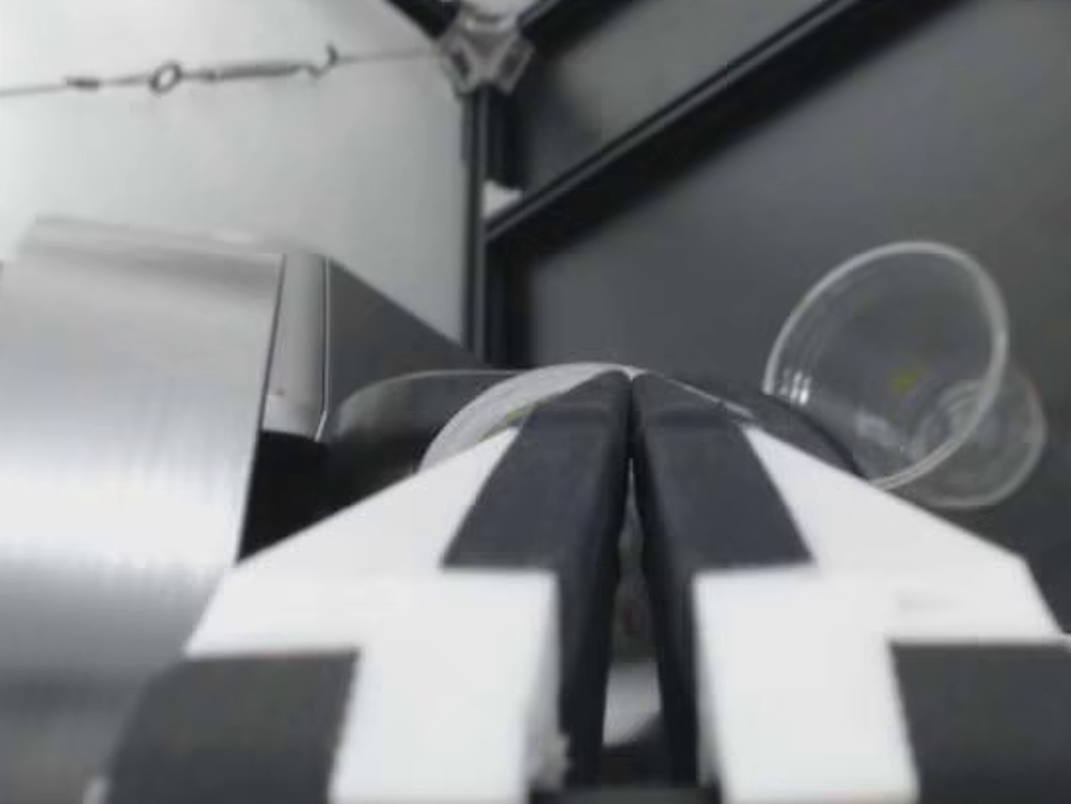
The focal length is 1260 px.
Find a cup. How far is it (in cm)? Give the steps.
Location: (912, 368)
Opposite edges: (818, 281), (1035, 463)
Size in pixels = √((1035 − 818)² + (463 − 281)²) = 283 px
Real size ≈ 9.9 cm
Depth = focal length × real size ÷ size in pixels = 1260 × 9.9 ÷ 283 = 44.1 cm
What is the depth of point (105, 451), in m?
0.153
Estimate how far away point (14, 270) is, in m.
0.162
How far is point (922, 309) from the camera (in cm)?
44.8
